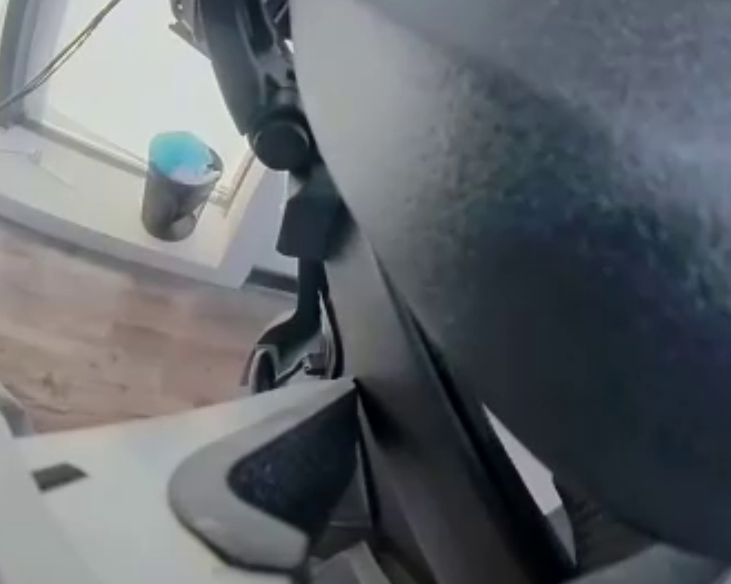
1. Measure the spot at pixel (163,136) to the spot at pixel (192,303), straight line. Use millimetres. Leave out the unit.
519
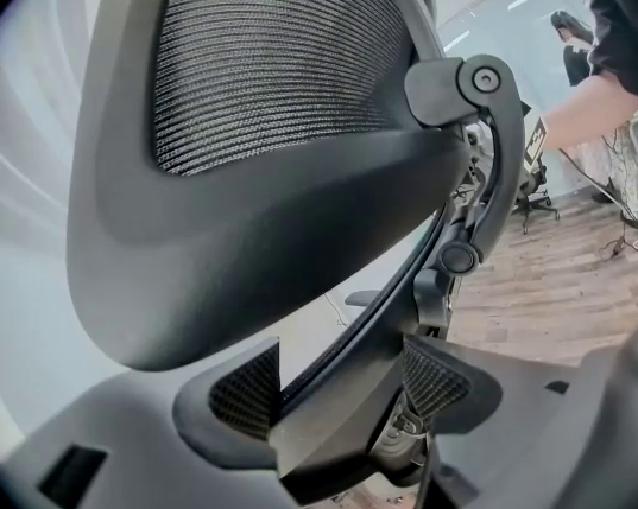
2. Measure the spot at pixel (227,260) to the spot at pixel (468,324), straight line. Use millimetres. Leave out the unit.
1440
